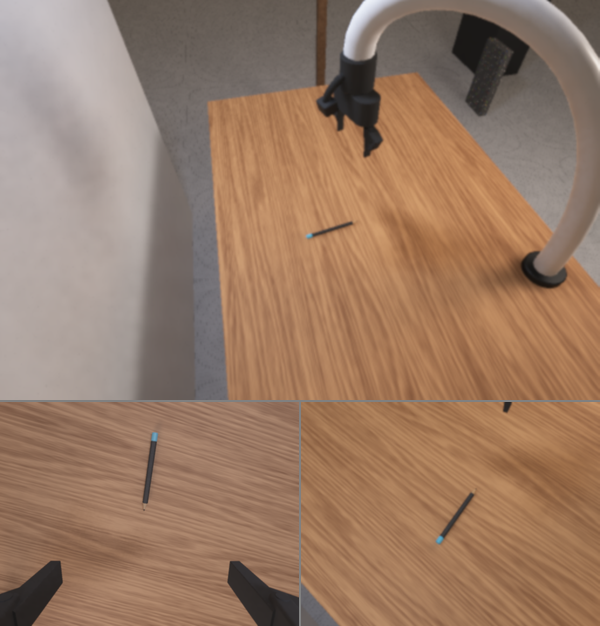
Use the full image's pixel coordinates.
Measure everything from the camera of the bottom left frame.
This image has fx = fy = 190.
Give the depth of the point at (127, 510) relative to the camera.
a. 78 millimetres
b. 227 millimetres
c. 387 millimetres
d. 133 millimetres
c. 387 millimetres
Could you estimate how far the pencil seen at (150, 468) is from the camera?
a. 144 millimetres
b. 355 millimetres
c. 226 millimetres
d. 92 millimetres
b. 355 millimetres
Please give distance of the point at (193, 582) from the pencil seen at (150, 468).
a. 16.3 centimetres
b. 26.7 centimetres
b. 26.7 centimetres
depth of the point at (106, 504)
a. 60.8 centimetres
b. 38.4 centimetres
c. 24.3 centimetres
b. 38.4 centimetres
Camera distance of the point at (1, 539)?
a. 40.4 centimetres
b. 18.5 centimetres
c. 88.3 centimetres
a. 40.4 centimetres
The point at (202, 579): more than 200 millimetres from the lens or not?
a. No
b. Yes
b. Yes
